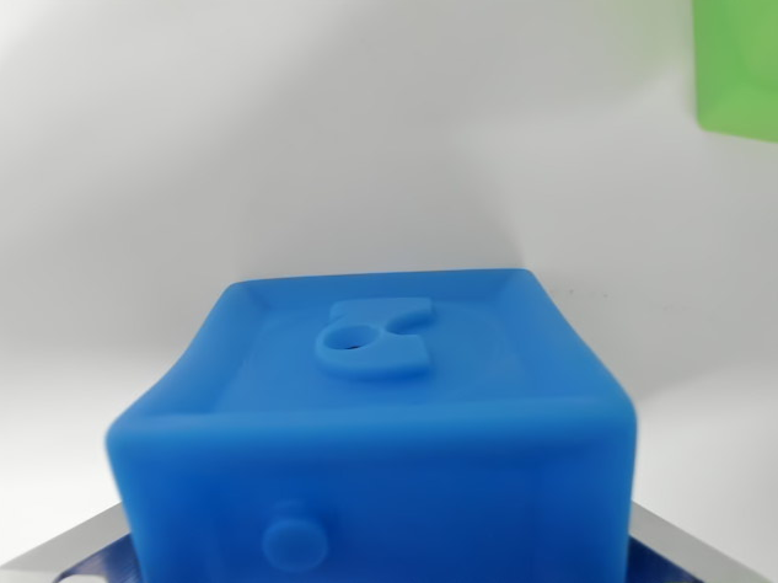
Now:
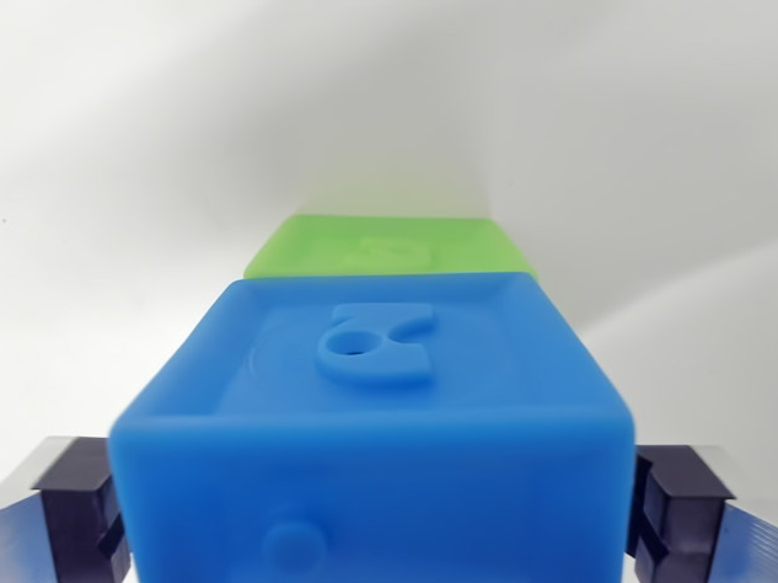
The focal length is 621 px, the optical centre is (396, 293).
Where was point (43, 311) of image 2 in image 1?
[267, 52]
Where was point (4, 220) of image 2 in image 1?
out of view
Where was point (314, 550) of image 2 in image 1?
moved
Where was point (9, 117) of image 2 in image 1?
out of view
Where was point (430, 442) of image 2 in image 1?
moved
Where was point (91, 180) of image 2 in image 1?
out of view
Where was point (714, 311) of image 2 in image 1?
out of view
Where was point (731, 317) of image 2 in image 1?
out of view
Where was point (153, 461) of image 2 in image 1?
on the gripper
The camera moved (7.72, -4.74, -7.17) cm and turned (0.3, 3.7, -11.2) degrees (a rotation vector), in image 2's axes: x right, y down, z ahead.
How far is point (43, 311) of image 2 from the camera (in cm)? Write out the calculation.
Match in image 1: (267, 52)
Lens distortion: small
With the camera's turn undone = (267, 52) rotated by (-0.3, -3.7, 11.2) degrees = (275, 28)
Shift in y = 28 − 311 = -283 px
Pixels from centre = 28 − 293 = -265 px
Depth = (focal length × move down − pixels from centre × move ahead) / shift = (621 × (-4.74) − (-265) × (-7.17)) / (-283) = (-2943.54 − 1900.05) / (-283) = -4843.59 / (-283) = 17.1 cm
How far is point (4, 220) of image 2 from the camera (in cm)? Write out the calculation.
Match in image 1: out of view, so can't triangulate
Depth ≈ 16.5 cm
